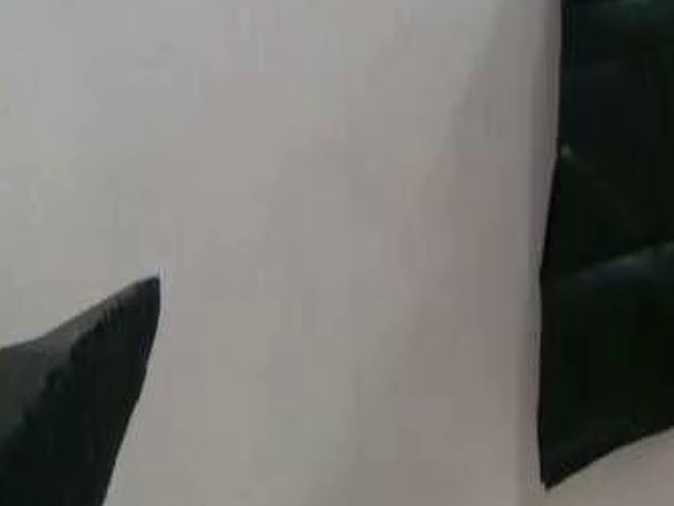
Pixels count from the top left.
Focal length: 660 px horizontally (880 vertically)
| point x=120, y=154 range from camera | 0.44 meters |
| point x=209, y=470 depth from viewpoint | 0.50 meters |
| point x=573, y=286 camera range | 0.40 meters |
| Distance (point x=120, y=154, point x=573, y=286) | 0.30 meters |
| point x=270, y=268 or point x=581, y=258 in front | point x=581, y=258 |
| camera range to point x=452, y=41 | 0.42 meters |
